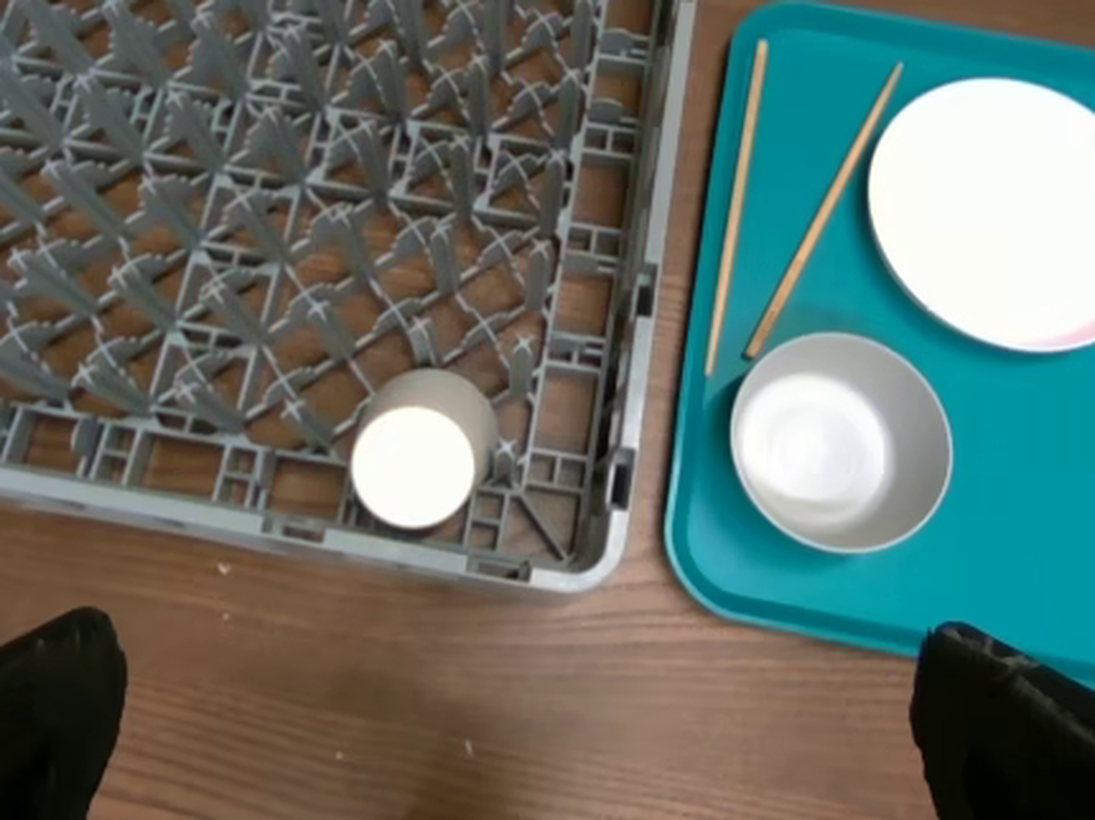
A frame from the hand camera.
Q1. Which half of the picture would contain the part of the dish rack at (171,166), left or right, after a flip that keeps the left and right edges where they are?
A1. Left.

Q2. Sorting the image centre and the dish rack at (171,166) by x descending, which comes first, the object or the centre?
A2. The centre.

